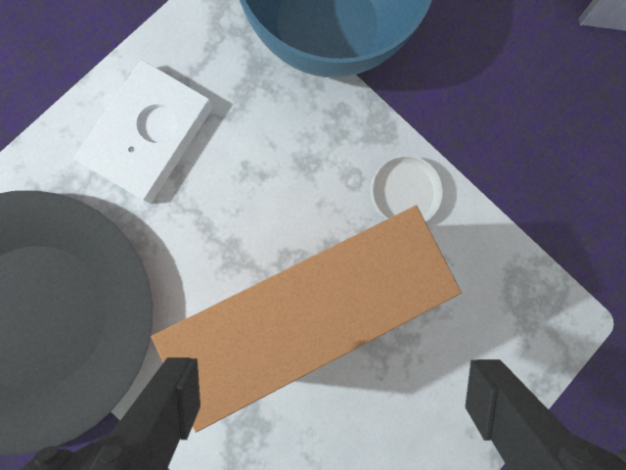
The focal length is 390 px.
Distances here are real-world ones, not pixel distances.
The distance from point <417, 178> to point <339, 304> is 16 cm.
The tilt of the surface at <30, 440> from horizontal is 20 degrees.
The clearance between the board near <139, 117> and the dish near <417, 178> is 14 cm.
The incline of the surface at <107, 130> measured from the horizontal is 0 degrees.
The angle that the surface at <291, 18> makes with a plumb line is 90 degrees.
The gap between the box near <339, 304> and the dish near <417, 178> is 1 cm.
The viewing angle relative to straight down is 6 degrees.
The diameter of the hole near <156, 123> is 3 cm.
